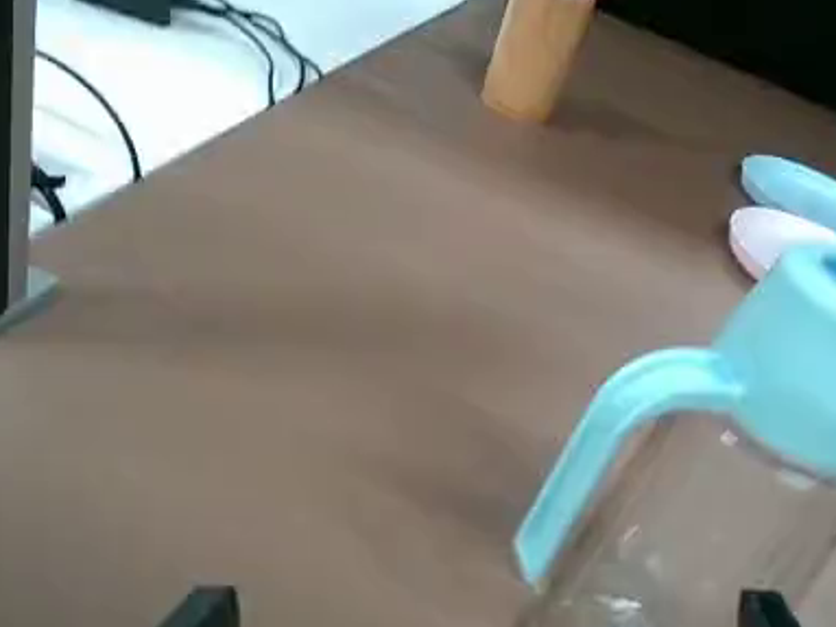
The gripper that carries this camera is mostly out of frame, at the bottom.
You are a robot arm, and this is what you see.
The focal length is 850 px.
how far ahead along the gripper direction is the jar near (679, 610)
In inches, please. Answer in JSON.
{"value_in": 5.4}

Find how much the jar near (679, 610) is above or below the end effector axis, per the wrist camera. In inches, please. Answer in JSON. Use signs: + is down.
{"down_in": 2.7}

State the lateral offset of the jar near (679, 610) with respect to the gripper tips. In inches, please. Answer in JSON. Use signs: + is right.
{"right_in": 2.2}

